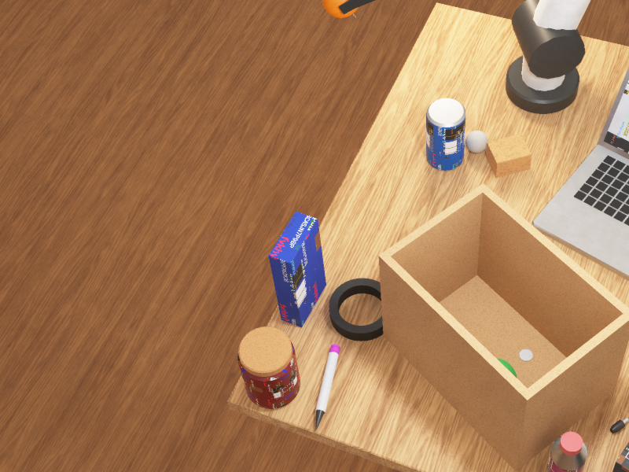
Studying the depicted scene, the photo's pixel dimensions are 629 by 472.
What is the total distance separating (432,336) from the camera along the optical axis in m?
1.573

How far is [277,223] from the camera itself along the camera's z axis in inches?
113.52

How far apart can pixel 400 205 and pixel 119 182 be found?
4.292 feet

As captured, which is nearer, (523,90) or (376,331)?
(376,331)

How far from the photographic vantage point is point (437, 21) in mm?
2157

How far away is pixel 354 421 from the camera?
5.458 feet

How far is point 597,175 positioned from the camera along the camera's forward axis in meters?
1.885

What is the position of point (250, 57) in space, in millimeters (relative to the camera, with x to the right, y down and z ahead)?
(-189, -528, 3256)

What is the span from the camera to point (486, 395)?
5.006 feet

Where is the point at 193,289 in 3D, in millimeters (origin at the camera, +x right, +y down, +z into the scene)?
(-304, 134, 2783)

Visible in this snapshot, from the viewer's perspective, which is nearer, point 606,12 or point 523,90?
point 523,90

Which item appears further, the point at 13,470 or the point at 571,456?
the point at 13,470

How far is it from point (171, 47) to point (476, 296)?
1806 millimetres

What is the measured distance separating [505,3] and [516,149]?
4.996 feet

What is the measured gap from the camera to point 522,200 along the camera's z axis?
188.3 cm

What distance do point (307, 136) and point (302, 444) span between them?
0.926 m

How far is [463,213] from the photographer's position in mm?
1627
